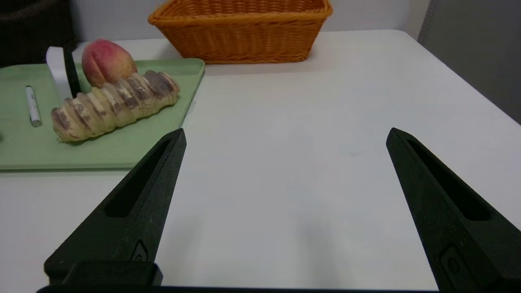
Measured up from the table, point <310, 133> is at 0.000 metres.
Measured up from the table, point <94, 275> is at 0.137 metres.
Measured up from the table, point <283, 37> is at 0.049 metres.
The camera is 0.191 metres above the table.
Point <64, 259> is 0.135 metres above the table.
